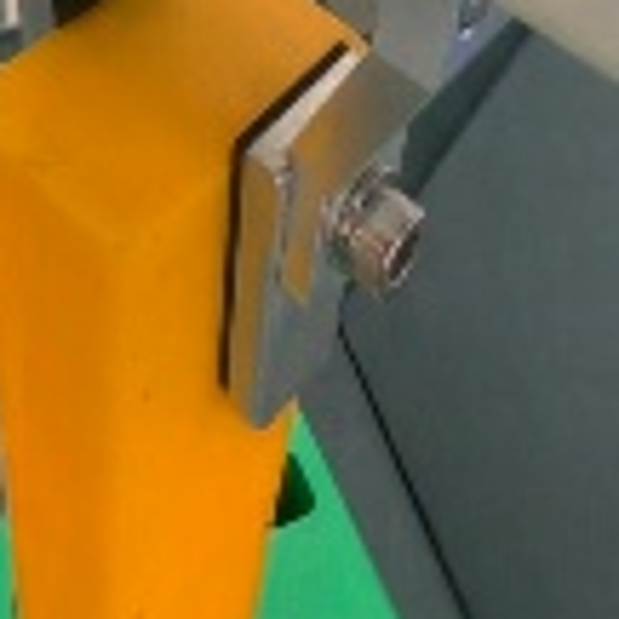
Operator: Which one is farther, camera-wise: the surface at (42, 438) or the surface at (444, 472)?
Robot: surface at (444, 472)
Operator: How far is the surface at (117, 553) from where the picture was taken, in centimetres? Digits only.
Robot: 14.3
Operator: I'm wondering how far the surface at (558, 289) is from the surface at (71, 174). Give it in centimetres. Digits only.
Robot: 35.3
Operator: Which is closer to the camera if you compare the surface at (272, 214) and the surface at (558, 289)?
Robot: surface at (272, 214)
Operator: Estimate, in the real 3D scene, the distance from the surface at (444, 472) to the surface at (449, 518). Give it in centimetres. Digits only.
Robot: 1.7
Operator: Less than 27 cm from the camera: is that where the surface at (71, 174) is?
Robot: Yep
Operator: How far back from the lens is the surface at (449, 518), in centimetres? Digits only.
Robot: 44.2
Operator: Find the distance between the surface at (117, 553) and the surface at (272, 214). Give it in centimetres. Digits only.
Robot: 5.5
